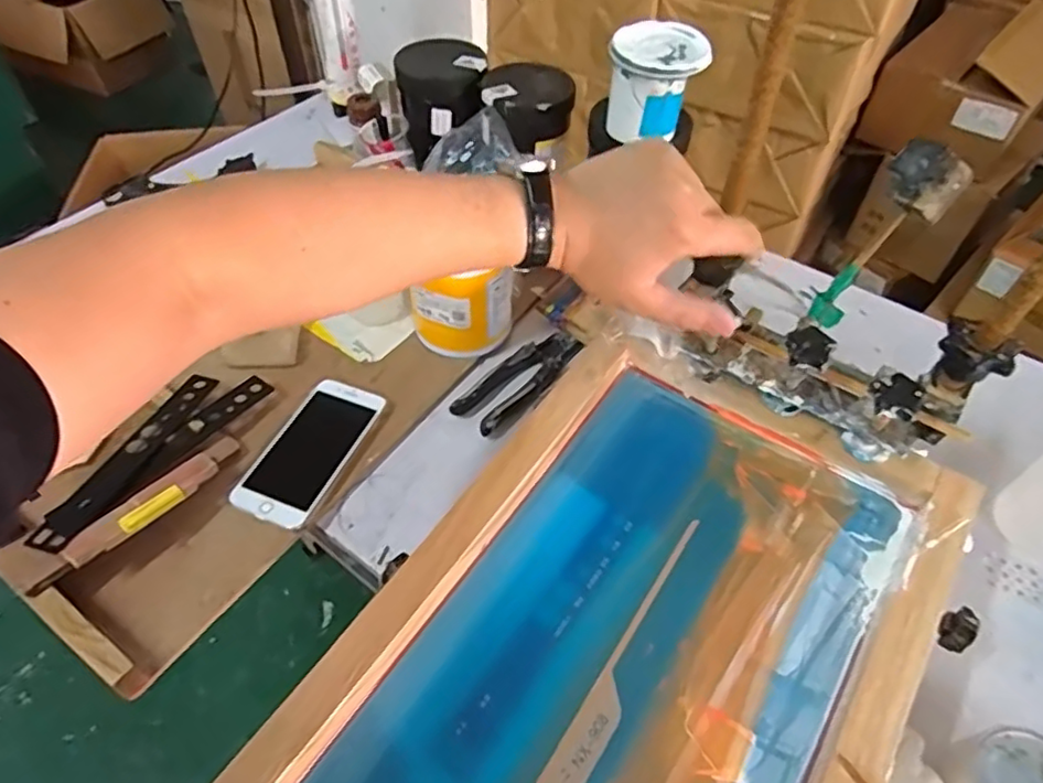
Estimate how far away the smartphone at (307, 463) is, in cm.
61.4
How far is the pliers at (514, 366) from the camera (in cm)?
68.1
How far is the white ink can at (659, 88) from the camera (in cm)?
69.0
